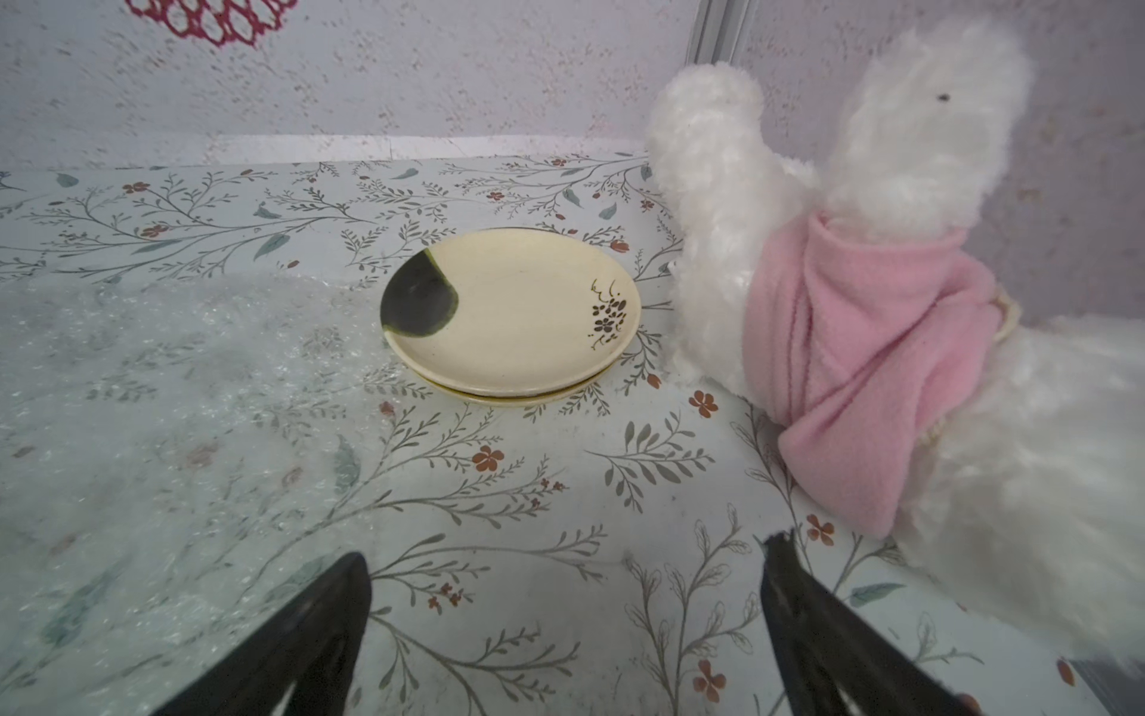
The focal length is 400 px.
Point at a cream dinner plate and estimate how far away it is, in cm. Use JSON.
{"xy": [510, 311], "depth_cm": 27.4}
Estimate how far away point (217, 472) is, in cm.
19.2
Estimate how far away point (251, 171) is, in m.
0.370
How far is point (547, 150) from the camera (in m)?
0.462
